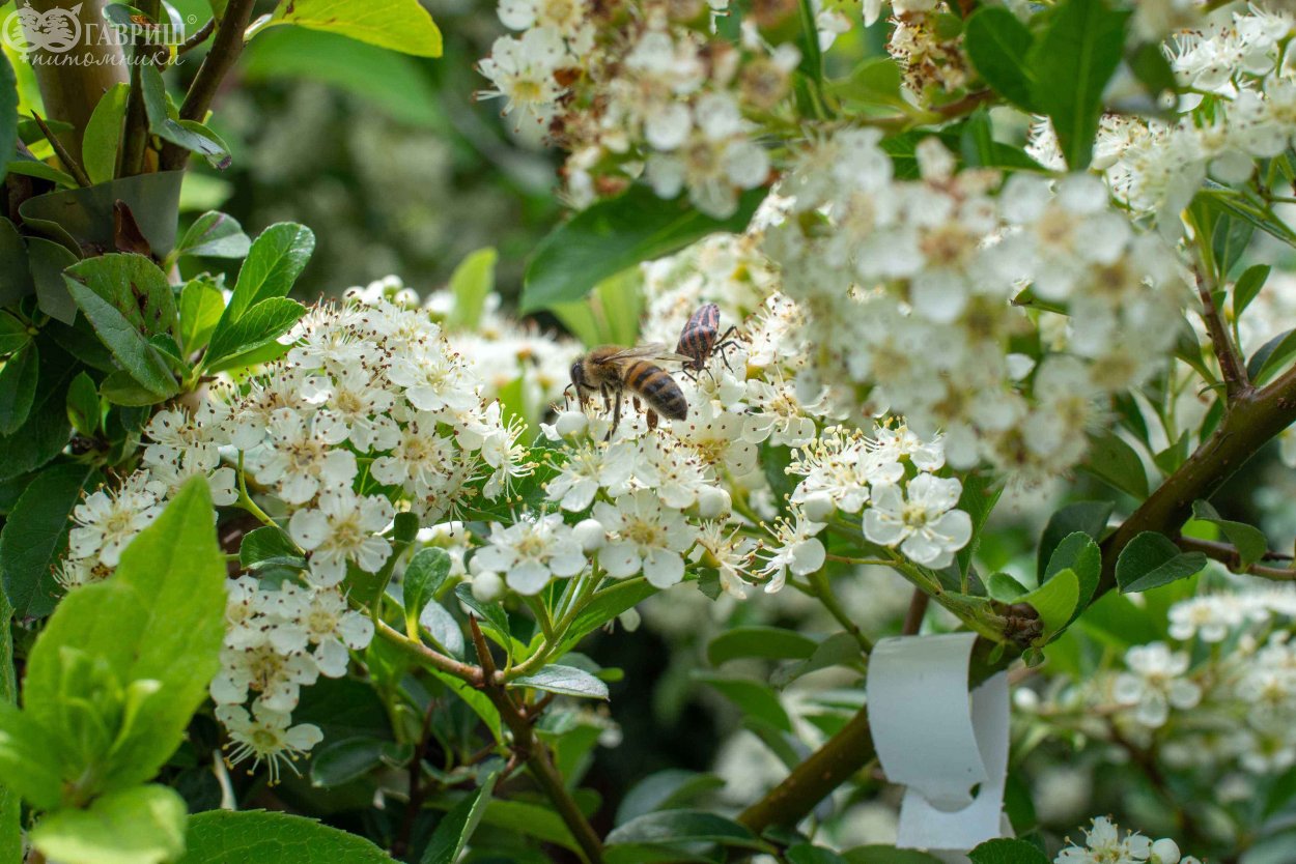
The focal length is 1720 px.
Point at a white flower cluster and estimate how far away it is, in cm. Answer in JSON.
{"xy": [969, 296], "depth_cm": 15.2}
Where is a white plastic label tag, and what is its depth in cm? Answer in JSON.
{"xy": [938, 740], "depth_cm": 19.8}
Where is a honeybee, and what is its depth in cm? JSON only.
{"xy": [631, 378], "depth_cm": 20.8}
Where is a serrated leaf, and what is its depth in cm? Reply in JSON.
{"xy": [620, 241], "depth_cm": 16.7}
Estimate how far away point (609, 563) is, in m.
0.183
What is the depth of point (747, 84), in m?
0.159
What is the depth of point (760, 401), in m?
0.202
